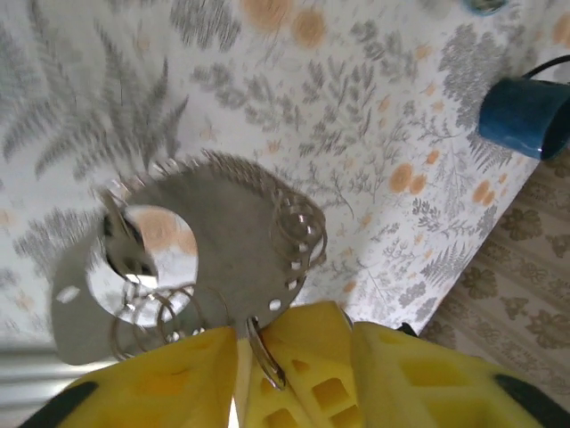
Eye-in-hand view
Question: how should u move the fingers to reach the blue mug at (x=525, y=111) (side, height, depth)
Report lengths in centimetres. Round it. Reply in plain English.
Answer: Estimate: 27 cm to the right, 1 cm up and 34 cm forward.

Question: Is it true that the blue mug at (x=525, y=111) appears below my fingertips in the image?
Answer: No.

